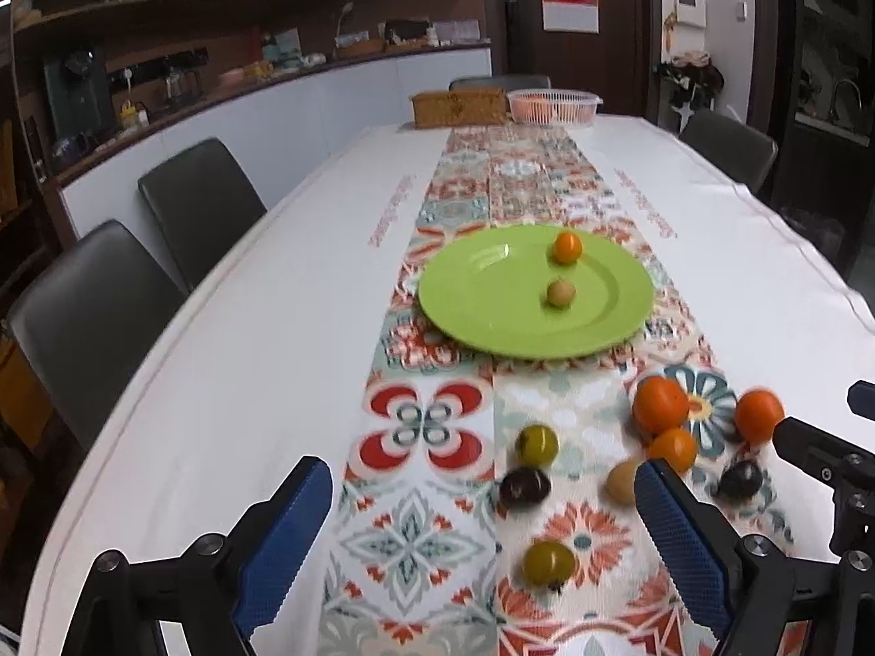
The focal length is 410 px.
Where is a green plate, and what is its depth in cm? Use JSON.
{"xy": [488, 297], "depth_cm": 37.7}
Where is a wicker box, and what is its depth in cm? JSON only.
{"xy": [460, 107], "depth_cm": 96.3}
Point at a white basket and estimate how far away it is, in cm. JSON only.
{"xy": [555, 105], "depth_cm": 89.6}
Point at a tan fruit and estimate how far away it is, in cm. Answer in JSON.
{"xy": [623, 481], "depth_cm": 21.6}
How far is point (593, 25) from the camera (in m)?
1.772
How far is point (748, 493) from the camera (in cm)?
20.4
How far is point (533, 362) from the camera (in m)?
0.319
